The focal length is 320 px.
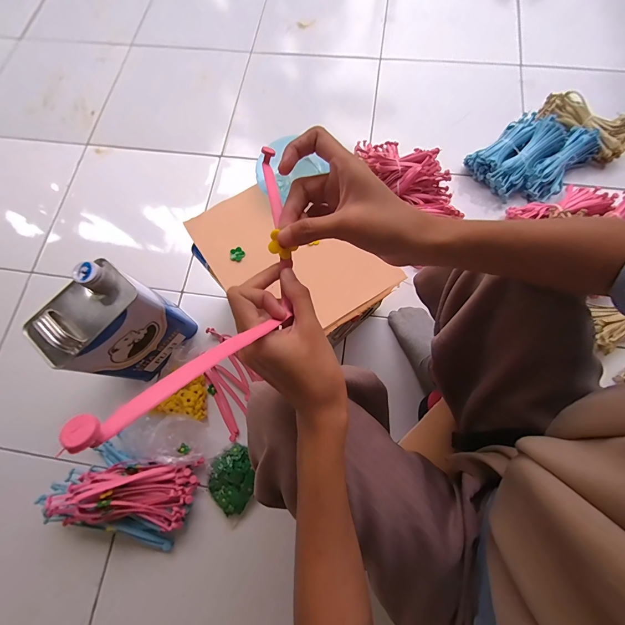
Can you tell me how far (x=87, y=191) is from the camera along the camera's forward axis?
0.832 m

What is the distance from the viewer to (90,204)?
2.736ft

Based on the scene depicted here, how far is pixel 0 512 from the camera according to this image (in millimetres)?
640

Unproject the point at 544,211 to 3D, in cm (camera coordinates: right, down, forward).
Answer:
(50.5, -21.9, 68.6)

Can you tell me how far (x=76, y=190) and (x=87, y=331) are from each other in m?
0.527

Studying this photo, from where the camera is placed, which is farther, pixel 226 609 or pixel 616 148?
pixel 616 148

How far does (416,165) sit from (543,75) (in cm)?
52.0

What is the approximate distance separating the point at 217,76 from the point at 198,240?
2.369ft

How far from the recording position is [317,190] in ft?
0.810

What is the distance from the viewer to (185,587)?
583mm

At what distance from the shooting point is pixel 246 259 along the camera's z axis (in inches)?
19.51

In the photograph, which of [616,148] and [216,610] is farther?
[616,148]

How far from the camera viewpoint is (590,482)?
174 millimetres

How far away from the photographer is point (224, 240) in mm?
502

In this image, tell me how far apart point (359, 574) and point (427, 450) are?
11.61 inches

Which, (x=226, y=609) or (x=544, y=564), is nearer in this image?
(x=544, y=564)

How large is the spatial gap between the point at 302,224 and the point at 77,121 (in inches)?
41.98

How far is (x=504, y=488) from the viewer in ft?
0.868

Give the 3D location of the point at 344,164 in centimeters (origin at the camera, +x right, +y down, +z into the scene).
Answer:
(2.2, -10.3, 22.0)

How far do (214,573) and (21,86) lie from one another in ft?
4.713

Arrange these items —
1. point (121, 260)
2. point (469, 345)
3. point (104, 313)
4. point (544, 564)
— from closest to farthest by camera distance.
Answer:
point (544, 564)
point (469, 345)
point (104, 313)
point (121, 260)

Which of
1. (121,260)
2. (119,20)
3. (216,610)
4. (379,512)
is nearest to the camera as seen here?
(379,512)

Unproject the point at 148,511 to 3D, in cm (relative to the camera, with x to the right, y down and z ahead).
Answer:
(-28.2, 34.2, 54.3)
